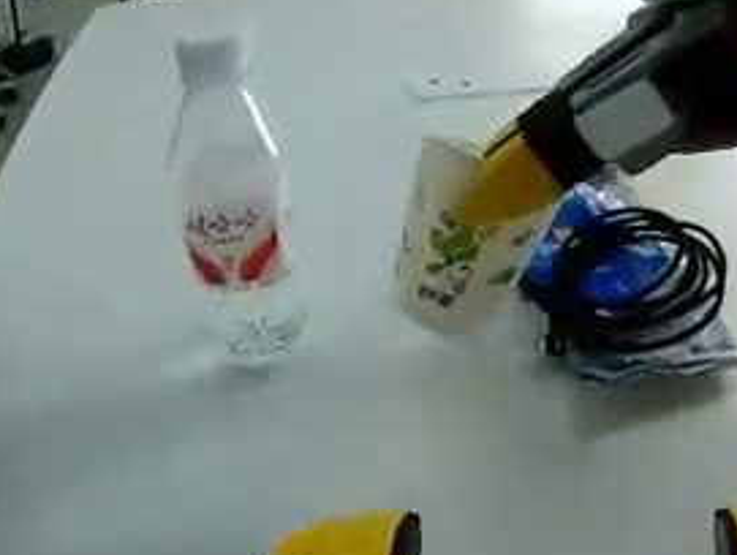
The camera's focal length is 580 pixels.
What distance separates the surface at (x=368, y=507) from the camera?

25.1 centimetres

Less than 60 centimetres from the camera: is that where the surface at (x=145, y=417) is? Answer yes or no.

yes

The surface at (x=134, y=243) — depth?

40.2 centimetres

From where this photo was taken, how far away is the surface at (x=376, y=262)?

37.6 centimetres

what is distance of the surface at (x=528, y=227) to the camera

23.1 centimetres

Depth of the surface at (x=398, y=458) from the viewer?

27.0 centimetres

Range to the surface at (x=316, y=515)?

24.9 centimetres

If you measured straight from the surface at (x=376, y=262) to the surface at (x=134, y=243) with a ruler, what would you get?

18.5 centimetres

